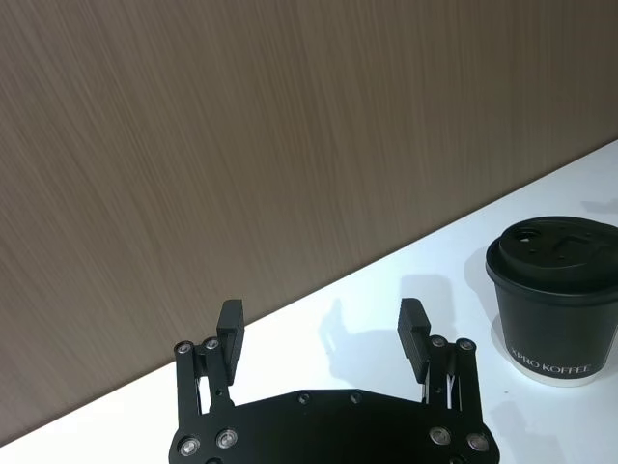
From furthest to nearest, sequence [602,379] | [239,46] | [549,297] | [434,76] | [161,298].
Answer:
[434,76] → [161,298] → [239,46] → [602,379] → [549,297]

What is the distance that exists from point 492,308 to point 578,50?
415 millimetres

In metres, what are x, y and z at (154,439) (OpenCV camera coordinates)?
(-0.133, 0.177, 0.325)

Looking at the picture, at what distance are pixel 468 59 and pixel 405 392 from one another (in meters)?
0.385

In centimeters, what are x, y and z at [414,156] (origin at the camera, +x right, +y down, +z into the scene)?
(13.1, -9.5, 46.5)

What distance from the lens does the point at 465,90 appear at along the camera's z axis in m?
0.465

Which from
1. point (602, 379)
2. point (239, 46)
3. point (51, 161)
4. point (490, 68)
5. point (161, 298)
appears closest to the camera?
point (602, 379)

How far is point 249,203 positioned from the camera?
39.4 cm

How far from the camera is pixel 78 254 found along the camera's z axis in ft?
1.114

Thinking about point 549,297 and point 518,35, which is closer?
point 549,297

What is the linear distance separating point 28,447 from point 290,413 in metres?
0.375

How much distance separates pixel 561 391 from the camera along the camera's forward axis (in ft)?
0.886

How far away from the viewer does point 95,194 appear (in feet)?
1.083

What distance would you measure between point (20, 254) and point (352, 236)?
1.091 feet

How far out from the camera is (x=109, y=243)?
1.142 ft

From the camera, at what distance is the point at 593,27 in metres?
0.518

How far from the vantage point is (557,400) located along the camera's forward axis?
10.44 inches

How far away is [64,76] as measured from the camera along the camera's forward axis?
294mm

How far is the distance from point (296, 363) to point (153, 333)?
155mm

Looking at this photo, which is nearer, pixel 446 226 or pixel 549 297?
pixel 549 297

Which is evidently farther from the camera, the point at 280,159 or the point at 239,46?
the point at 280,159

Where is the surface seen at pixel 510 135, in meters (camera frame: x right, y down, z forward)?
(0.280, -0.136, 0.522)

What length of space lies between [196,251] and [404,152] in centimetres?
26.6
